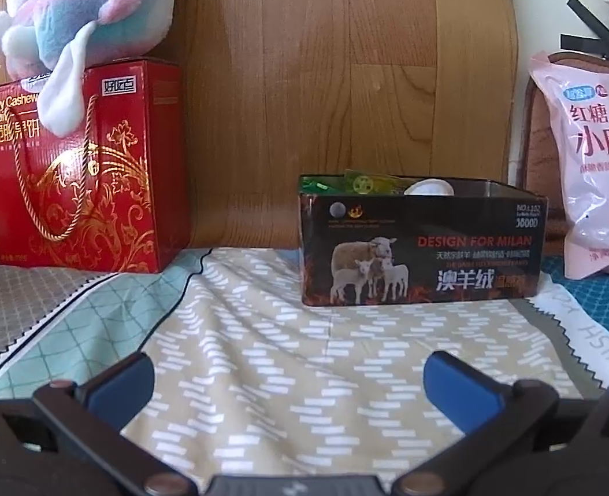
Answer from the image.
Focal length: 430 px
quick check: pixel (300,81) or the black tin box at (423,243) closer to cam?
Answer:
black tin box at (423,243)
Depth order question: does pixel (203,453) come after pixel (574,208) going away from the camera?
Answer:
no
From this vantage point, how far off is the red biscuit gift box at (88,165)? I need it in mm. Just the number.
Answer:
355
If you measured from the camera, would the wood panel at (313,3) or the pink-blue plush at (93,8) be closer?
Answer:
pink-blue plush
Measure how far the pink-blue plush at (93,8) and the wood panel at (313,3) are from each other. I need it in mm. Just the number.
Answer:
217
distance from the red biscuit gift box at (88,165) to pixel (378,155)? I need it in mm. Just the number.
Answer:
294
